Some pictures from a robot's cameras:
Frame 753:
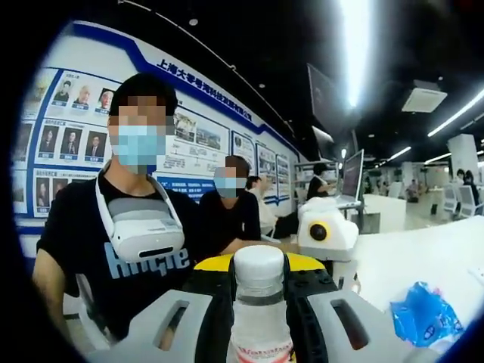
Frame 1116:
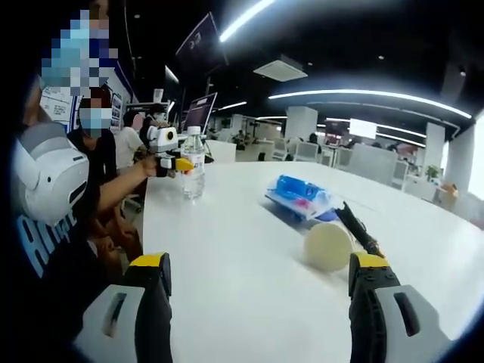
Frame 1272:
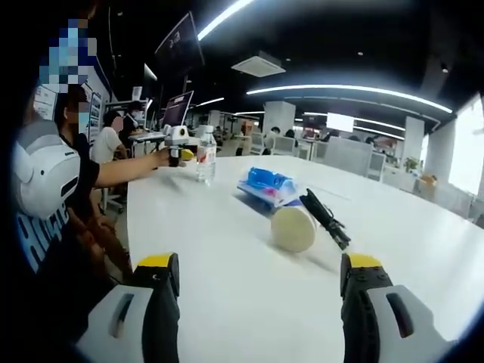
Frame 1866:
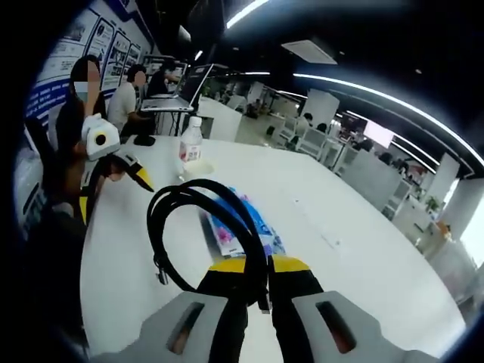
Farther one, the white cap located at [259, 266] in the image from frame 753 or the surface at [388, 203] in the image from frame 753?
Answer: surface at [388, 203] in the image from frame 753
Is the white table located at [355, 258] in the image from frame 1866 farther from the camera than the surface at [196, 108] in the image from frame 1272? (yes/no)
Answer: no
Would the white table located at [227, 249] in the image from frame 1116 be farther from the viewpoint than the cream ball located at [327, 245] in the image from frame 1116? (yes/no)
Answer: yes
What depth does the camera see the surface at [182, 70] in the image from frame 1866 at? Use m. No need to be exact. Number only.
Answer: 3.4
